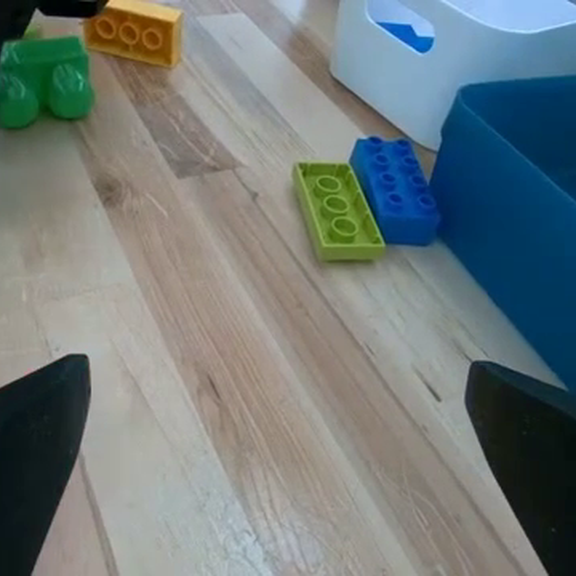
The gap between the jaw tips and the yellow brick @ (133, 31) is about 315 millimeters.
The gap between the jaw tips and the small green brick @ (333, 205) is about 180 millimeters.
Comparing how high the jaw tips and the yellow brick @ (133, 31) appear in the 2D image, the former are lower.
